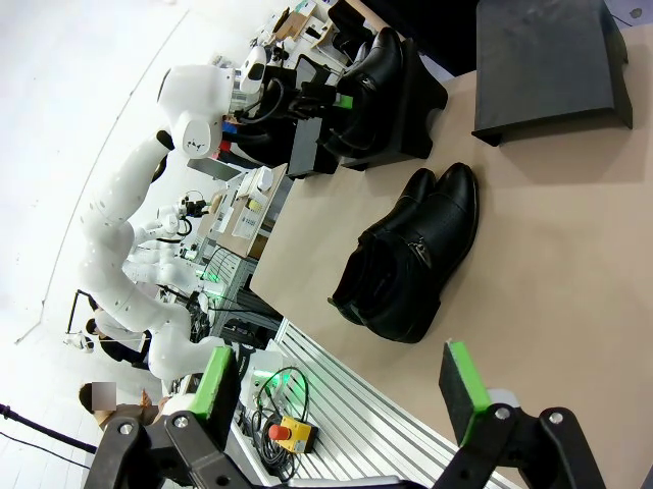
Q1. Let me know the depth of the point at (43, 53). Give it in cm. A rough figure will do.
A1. 361 centimeters

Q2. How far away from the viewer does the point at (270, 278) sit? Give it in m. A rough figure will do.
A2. 1.09 meters

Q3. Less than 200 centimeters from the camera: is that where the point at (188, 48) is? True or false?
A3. False

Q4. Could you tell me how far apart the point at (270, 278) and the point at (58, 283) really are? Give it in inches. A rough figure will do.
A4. 192 inches

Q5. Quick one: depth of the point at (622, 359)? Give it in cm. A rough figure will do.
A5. 24 centimeters

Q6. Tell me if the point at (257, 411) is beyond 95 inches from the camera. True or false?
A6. False

